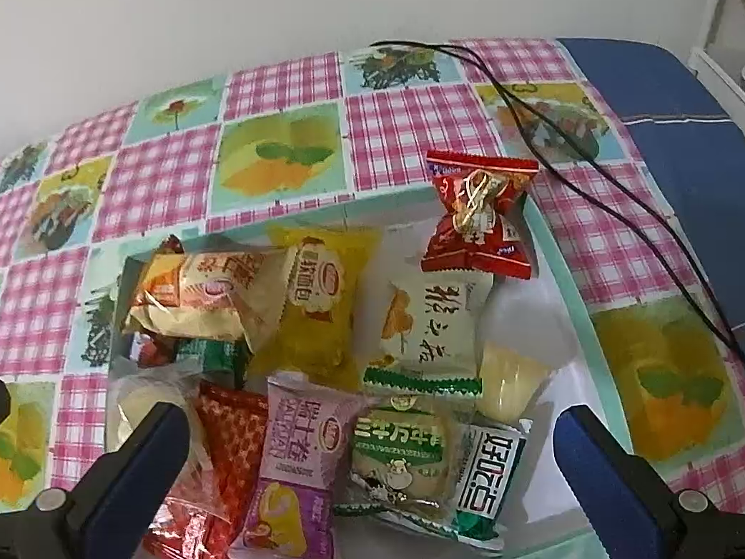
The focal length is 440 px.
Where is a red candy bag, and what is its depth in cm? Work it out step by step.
Pixel: (480, 190)
Edge pixels: (475, 269), (482, 156)
Size in pixels = sqrt((482 - 475)**2 + (269 - 156)**2) = 113 px
True size ~ 7.1 cm
Distance from the camera = focal length * true size / size in pixels = 440 * 7.1 / 113 = 27.6 cm
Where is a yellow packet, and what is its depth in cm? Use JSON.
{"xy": [309, 342], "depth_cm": 22.8}
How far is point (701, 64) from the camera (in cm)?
43.1
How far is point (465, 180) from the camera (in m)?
0.26
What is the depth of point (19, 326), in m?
0.31
